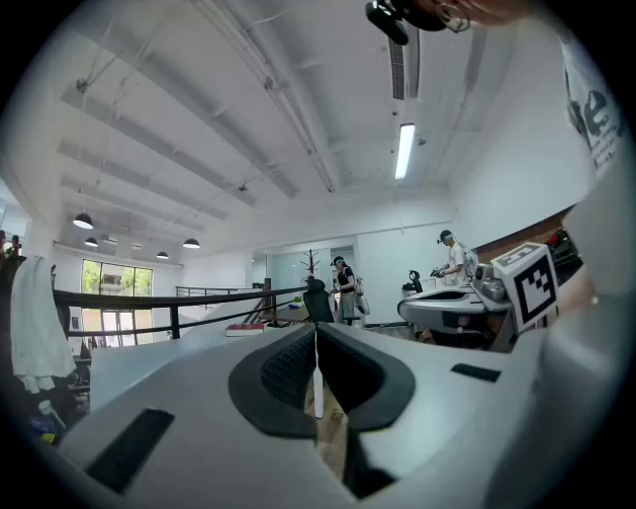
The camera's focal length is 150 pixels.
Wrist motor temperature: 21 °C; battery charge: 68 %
How much distance lies between the point seen at <246, 329> and the point at <200, 240>, point to point in meters?
Answer:
6.09 m
Depth check: is the point at <342, 118> in front of the point seen at <246, 329> from the camera's point of view?
Answer:
no
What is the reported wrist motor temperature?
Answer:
21 °C
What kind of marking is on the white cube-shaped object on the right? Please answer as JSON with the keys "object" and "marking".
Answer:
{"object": "white cube-shaped object", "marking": "black and white square fiducial-style pattern"}
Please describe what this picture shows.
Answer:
A wide-angle view from a gripper with dark fingers shows a bright white room with exposed ceiling beams, hanging lamps, dark railings, a white cloth on the left, and people standing in the background.
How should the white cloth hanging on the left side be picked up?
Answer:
Grip it gently by a fold near its upper edge and lift it slowly so that it does not snag.
